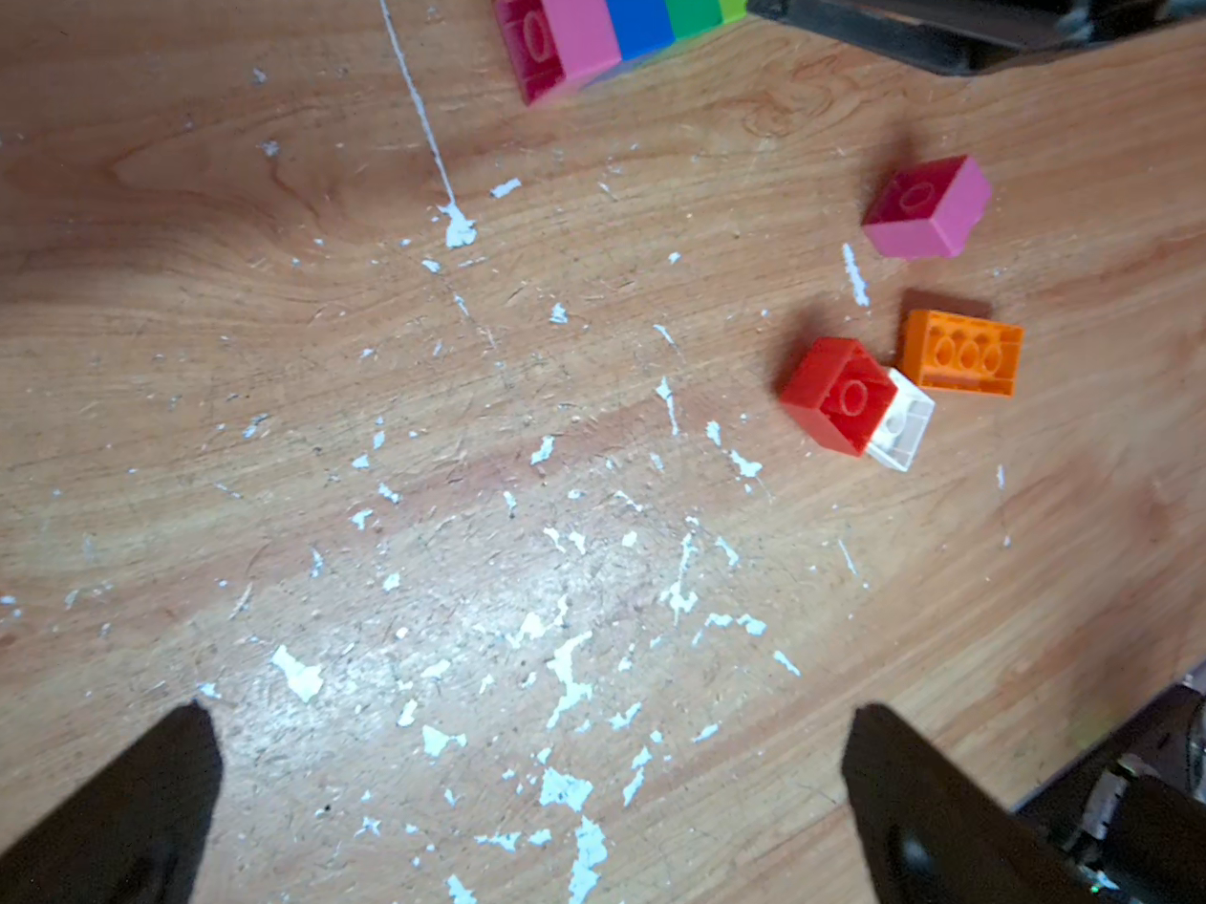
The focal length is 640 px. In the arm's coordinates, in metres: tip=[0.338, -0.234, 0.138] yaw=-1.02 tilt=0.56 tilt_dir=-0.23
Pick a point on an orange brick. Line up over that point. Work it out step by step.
Orange brick: at (960, 354)
Where the gripper would land: (378, 514)
Error right in the picture ≈ 0.250 m
Error up in the picture ≈ 0.041 m
Picture right, in the arm's axes = (cos(yaw), sin(yaw)) = (cos(-1.02), sin(-1.02)) = (0.523, -0.852)
Picture up, in the arm's axes = (-sin(yaw), cos(yaw)) = (0.852, 0.523)
Move = error right × picture right + error up × picture up = 0.250 × (0.523, -0.852) + 0.041 × (0.852, 0.523) = (0.166, -0.192) m
Goal = tip + move = (0.338, -0.234) + (0.166, -0.192) = (0.504, -0.426) m
Distance to move = √(0.166² + (-0.192)²) = 0.254 m
Lined up to begin with (within 0.02 m)? 0.254 ≥ 0.02, so no
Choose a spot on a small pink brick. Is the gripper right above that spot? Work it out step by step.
Small pink brick: at (929, 210)
Where the gripper would land: (378, 514)
Error right in the picture ≈ 0.204 m
Error up in the picture ≈ 0.094 m
Picture right, in the arm's axes = (cos(yaw), sin(yaw)) = (cos(-1.02), sin(-1.02)) = (0.523, -0.852)
Picture up, in the arm's axes = (-sin(yaw), cos(yaw)) = (0.852, 0.523)
Move = error right × picture right + error up × picture up = 0.204 × (0.523, -0.852) + 0.094 × (0.852, 0.523) = (0.187, -0.125) m
Goal = tip + move = (0.338, -0.234) + (0.187, -0.125) = (0.525, -0.359) m
Distance to move = √(0.187² + (-0.125)²) = 0.225 m
Lined up (within 0.02 m)? 0.225 ≥ 0.02, so no
